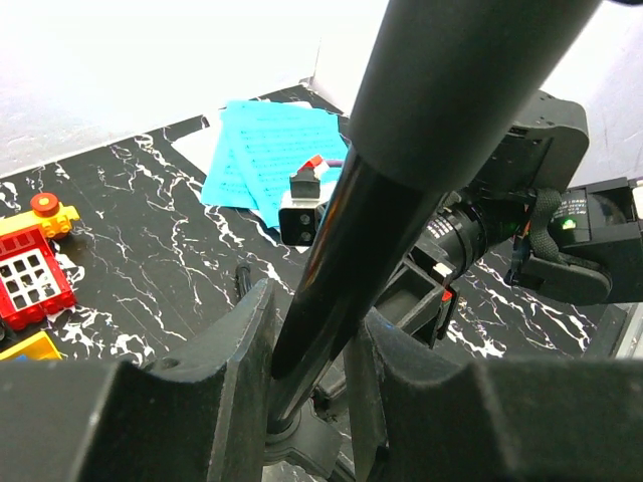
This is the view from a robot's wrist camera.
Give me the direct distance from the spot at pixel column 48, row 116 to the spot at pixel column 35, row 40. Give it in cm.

About 9.9 cm apart.

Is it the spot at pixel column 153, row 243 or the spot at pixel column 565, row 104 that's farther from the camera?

The spot at pixel column 153, row 243, it's more distant.

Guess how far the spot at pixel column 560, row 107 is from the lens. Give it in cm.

That's 22.9 cm.

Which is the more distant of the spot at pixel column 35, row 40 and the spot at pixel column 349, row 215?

It's the spot at pixel column 35, row 40.

